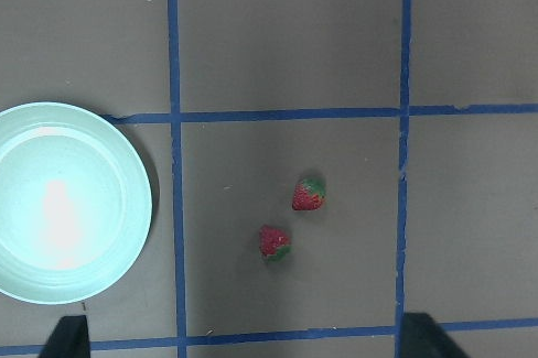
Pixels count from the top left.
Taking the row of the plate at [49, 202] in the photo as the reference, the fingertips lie below it.
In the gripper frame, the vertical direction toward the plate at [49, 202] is down.
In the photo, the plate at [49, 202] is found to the left of the gripper.
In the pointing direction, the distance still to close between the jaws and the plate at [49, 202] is 13.9 inches.
